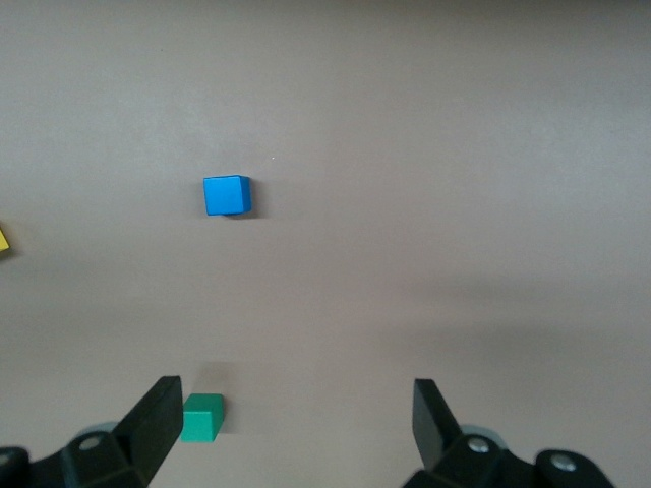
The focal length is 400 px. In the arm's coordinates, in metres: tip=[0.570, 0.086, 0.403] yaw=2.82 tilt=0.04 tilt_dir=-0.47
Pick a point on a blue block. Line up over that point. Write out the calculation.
Blue block: pixel (227, 193)
Where the gripper would land: (328, 256)
Offset right in the picture: about -0.127 m
Offset up in the picture: about 0.090 m
Picture right, in the arm's axes = (cos(yaw), sin(yaw)) = (cos(2.82), sin(2.82)) = (-0.949, 0.316)
Picture up, in the arm's axes = (-sin(yaw), cos(yaw)) = (-0.316, -0.949)
Move = offset right * picture right + offset up * picture up = -0.127 * (-0.949, 0.316) + 0.090 * (-0.316, -0.949) = (0.092, -0.126) m
New position = tip + move = (0.570, 0.086) + (0.092, -0.126) = (0.662, -0.040) m
Length of the move = sqrt(0.092^2 + (-0.126)^2) = 0.156 m
Already lined up (within 0.02 m)? 0.156 >= 0.02, so no
